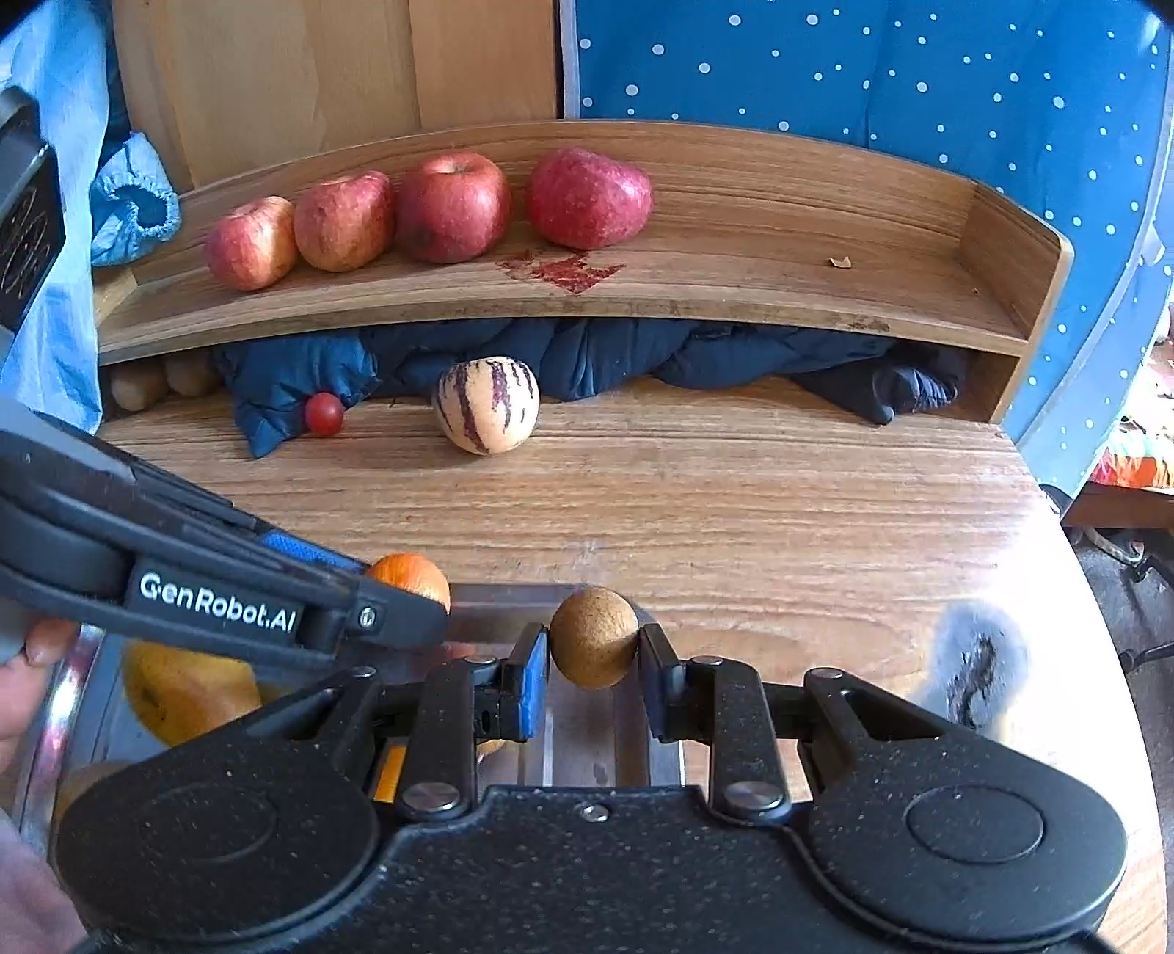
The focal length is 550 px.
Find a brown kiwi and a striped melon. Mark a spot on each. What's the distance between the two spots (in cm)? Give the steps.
Brown kiwi: at (593, 635), depth ≈ 13.5 cm
Striped melon: at (485, 404), depth ≈ 23.9 cm
Offset across the image ≈ 9.1 cm
Depth offset = 23.9 - 13.5 = 10.4 cm
Distance = √(offset across the image² + depth offset²) = √(9.1² + 10.4²) = 13.8 cm
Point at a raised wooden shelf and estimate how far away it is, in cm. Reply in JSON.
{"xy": [734, 279], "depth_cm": 26.2}
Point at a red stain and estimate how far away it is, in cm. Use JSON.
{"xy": [560, 267], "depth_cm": 27.0}
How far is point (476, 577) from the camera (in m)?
0.225
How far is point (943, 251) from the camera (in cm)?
30.0
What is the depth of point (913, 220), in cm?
28.9
